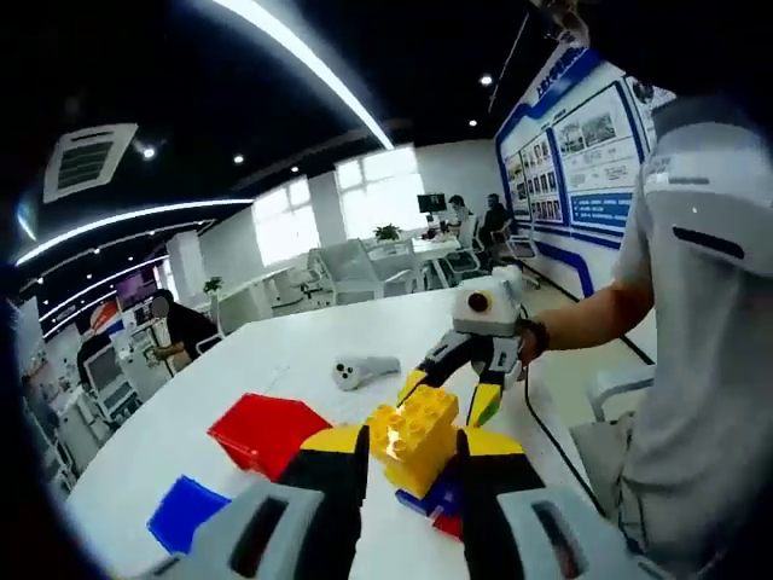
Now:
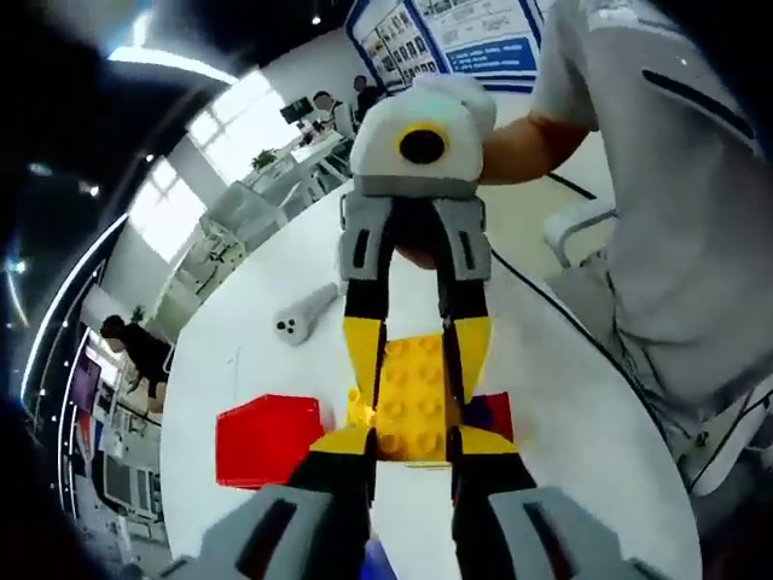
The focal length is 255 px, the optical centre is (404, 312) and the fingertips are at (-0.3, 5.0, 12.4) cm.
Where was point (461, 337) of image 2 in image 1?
[477, 394]
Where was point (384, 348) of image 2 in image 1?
[419, 391]
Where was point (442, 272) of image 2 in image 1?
[484, 369]
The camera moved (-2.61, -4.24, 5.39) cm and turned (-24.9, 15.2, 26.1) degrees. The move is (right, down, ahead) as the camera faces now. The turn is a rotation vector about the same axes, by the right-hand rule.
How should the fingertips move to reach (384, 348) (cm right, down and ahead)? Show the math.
Match in image 1: (419, 391)
Lens distortion: small
Corrected for the turn = (419, 391) rotated by (24.9, -15.2, -26.1) degrees = (360, 282)
Disparity in y = 282 - 348 = -66 px
Pixels from centre = 282 - 312 = -30 px
Depth = (focal length × move down - pixels from centre × move ahead) / disparity = (255 × (-4.24) - (-30) × 5.39) / (-66) = (-1081.2 - (-161.7)) / (-66) = -919.5 / (-66) = 13.9 cm
Right of the camera = (x - centre x) × depth / focal length = (384 - 404) × 13.9 / 255 = -1.1 cm
Down from the camera = (y - centre y) × depth / focal length = (348 - 312) × 13.9 / 255 = 2.0 cm
Offset = (right, down, depth) - fingertips = (-1.1, 2.0, 13.9) - (-0.3, 5.0, 12.4) = (-0.8, -3.0, 1.5) cm
Would closing now pinch that exact spot? no
